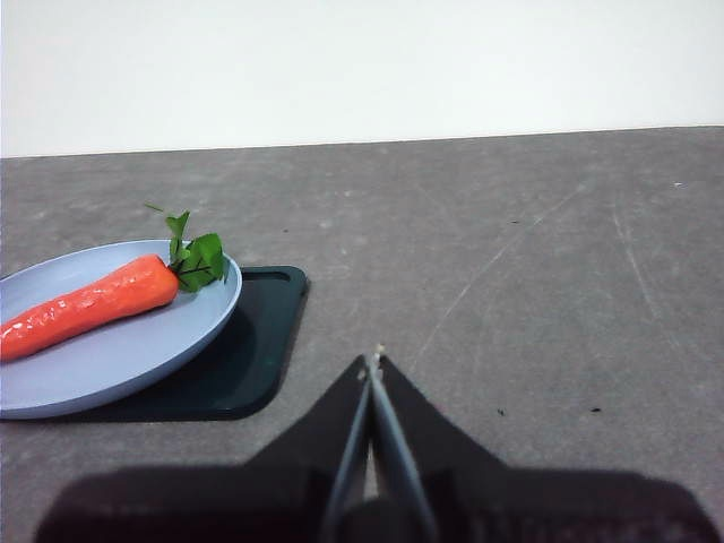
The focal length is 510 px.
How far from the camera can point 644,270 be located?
0.40m

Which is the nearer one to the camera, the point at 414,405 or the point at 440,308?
the point at 414,405

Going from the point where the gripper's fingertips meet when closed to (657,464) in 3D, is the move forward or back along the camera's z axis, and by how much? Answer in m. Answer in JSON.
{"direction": "forward", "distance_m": 0.127}

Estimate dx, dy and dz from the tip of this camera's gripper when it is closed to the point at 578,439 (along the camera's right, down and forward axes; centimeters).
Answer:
(10.7, 5.8, 14.3)

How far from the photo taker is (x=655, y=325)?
0.34m

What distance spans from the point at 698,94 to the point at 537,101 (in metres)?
0.21

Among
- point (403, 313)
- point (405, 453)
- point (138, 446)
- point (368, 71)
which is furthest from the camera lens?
point (368, 71)

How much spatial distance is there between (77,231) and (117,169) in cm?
20.1

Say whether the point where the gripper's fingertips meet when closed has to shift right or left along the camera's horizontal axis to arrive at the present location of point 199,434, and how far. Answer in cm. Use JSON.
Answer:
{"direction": "left", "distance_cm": 9.6}

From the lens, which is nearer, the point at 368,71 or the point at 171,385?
the point at 171,385

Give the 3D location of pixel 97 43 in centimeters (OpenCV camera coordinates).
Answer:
(-36.9, -30.6, 69.2)

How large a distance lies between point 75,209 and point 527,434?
0.54 metres

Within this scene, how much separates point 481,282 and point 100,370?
0.28 meters

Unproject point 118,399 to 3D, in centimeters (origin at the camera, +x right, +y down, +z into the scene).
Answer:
(-14.9, 7.7, 30.3)

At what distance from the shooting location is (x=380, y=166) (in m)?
0.65

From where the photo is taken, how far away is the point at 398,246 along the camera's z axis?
46.3 cm

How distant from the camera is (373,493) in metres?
0.24

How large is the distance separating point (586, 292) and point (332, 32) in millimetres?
491

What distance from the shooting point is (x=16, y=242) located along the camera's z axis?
514 millimetres

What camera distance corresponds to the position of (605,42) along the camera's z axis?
2.194ft

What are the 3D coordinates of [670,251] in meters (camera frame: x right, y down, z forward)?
(0.246, -0.015, 0.422)

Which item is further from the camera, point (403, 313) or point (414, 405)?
point (403, 313)

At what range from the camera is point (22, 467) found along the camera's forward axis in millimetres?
271

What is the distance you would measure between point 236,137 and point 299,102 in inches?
4.23

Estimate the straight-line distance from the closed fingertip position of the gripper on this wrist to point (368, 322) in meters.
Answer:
0.24

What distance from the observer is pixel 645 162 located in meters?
0.60

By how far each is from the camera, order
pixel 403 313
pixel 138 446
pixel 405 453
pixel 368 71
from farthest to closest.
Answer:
pixel 368 71 > pixel 403 313 > pixel 138 446 > pixel 405 453
